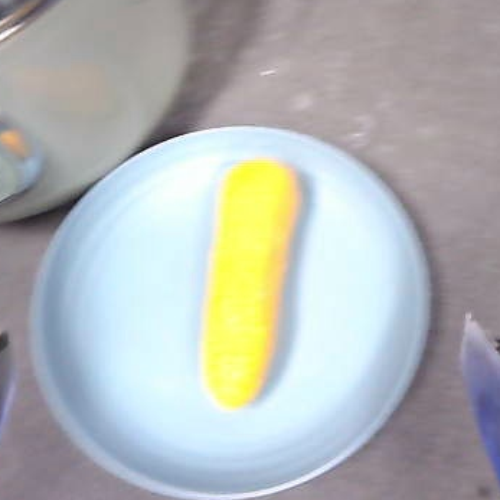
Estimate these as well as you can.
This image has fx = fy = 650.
Query: width of the plate seen at (362,314)?
A: 11 cm
B: 6 cm
C: 3 cm
D: 20 cm
Result: D
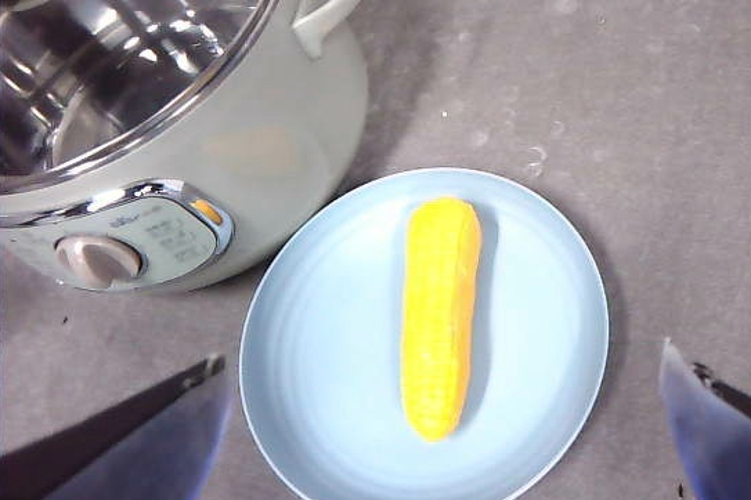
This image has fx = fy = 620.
Query: width of the corn seen at (440,316)? Report lengths in centimetres. Round it.
Result: 4 cm
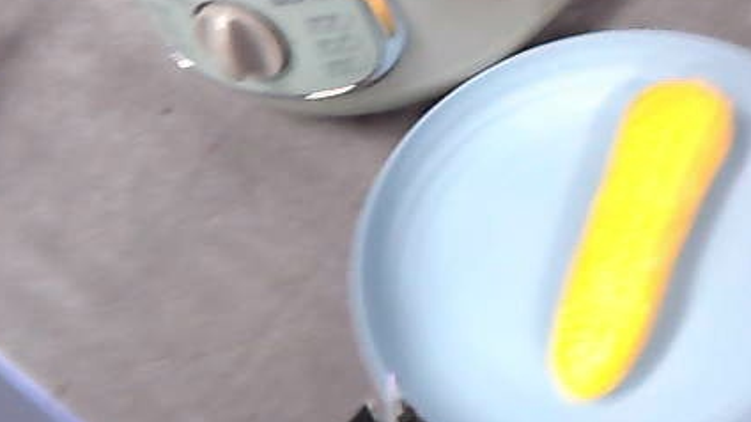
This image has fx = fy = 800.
Query: width of the yellow-orange corn seen at (640,238)?
A: 4 cm
B: 6 cm
C: 2 cm
D: 1 cm
Result: A
